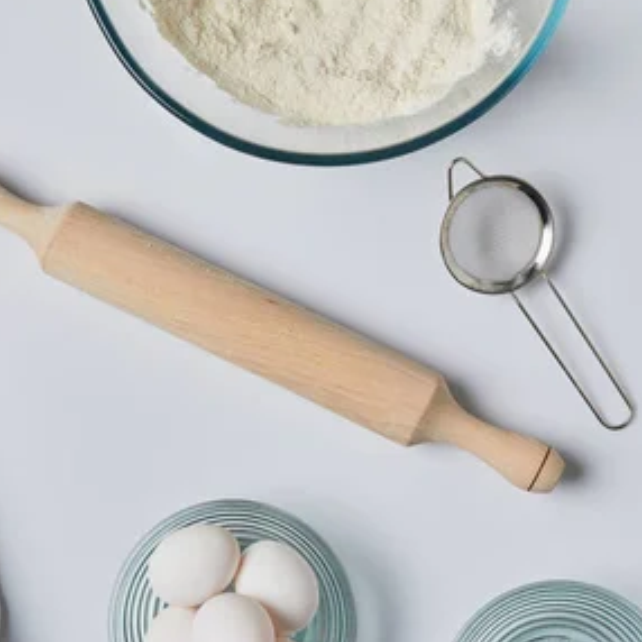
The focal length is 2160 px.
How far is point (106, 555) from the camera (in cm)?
125.3
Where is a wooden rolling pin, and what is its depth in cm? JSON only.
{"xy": [248, 324], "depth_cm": 121.0}
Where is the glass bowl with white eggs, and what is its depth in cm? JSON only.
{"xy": [232, 625], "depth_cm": 116.0}
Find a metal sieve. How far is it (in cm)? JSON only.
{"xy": [512, 259], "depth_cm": 124.5}
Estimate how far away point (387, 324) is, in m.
1.253
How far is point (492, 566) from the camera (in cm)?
125.0
